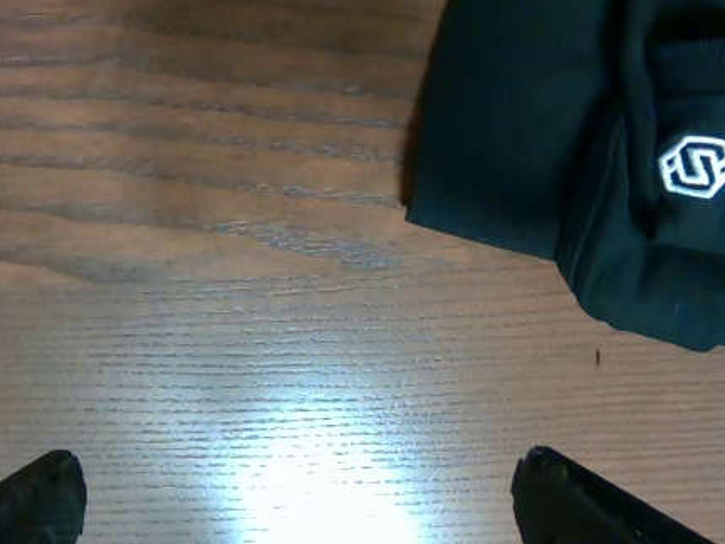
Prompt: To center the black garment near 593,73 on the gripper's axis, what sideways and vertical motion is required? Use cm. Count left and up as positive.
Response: (-9.4, 5.7)

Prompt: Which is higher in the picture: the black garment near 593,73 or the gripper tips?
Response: the black garment near 593,73

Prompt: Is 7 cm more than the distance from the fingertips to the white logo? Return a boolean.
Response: false

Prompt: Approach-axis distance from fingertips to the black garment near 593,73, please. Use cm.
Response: 11.4

